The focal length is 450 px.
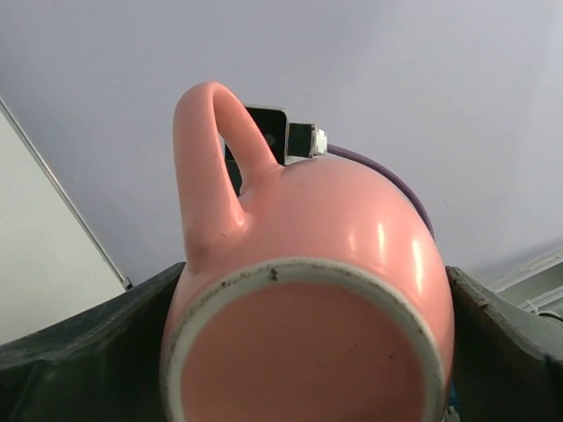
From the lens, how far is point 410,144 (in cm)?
76.0

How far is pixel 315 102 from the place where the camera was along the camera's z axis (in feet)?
2.403

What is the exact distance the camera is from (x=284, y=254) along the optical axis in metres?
0.087

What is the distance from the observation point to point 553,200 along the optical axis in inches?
31.38

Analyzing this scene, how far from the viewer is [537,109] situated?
745 mm

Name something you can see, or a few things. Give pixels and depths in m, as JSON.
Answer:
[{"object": "cup", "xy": [313, 319], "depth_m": 0.088}]

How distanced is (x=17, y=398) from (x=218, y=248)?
0.042 m

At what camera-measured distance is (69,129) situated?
29.26 inches

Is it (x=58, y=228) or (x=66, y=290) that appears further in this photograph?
(x=58, y=228)

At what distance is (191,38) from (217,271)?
26.74 inches

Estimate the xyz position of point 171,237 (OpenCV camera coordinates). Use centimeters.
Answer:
(-18.5, 4.7, 79.6)

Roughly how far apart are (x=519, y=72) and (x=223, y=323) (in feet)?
2.639

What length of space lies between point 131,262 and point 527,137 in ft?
2.411

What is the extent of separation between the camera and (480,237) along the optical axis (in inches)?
32.18

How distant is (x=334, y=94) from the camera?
0.729 m

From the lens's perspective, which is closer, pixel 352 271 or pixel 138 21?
pixel 352 271

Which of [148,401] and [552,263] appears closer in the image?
[148,401]

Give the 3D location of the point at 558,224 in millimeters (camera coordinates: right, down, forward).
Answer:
(540, 26, 812)
